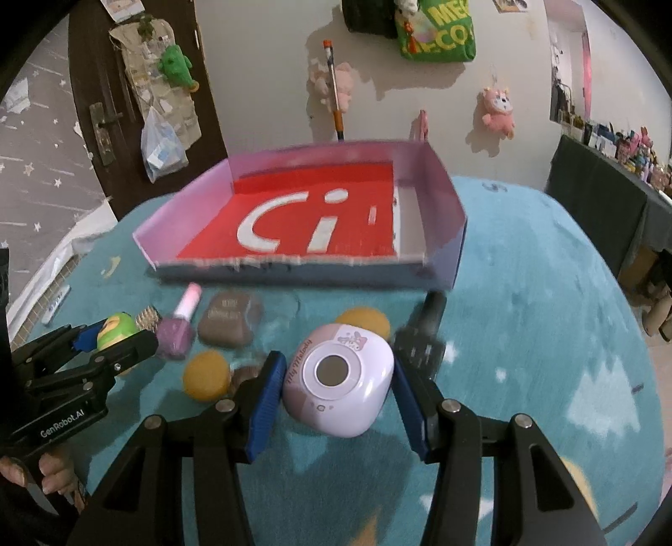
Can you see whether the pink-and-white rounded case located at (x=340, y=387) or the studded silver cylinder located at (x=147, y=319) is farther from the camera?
The studded silver cylinder is further away.
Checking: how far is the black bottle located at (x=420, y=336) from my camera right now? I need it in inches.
About 5.9 in.
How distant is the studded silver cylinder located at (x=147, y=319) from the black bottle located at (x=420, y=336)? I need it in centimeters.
approx 22.7 cm
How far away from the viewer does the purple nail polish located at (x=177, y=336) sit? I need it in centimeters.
17.5 cm.
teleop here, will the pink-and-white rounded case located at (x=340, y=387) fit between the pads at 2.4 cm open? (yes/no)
no
